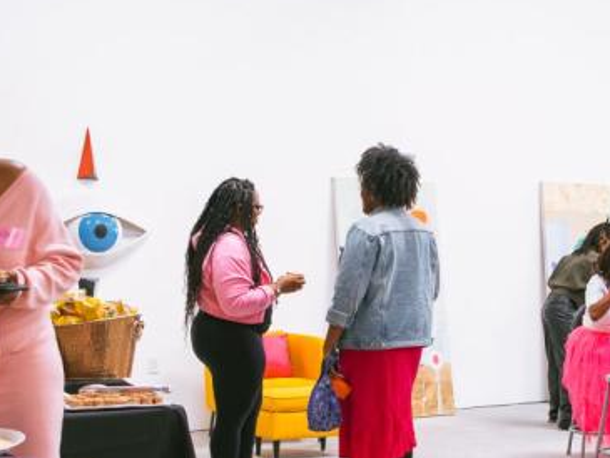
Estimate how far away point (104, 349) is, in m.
5.230
